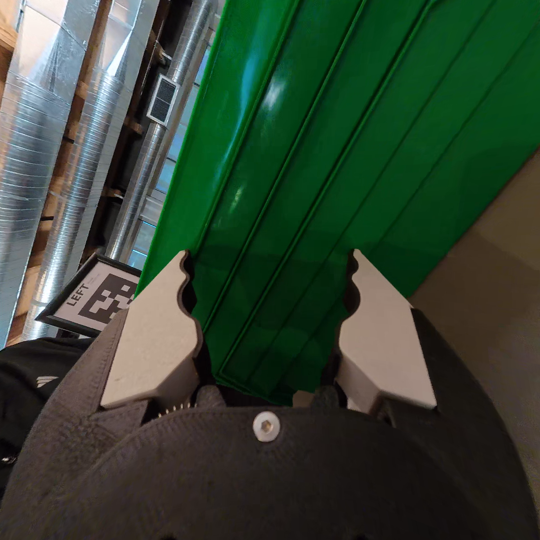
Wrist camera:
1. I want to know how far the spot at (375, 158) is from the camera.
Looks like 12.1 cm.
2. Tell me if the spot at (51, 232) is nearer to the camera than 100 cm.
Nope
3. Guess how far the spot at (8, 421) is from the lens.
Depth: 27.4 cm.
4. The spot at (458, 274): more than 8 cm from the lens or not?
Yep
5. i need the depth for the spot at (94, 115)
Roughly 265.4 cm from the viewpoint.
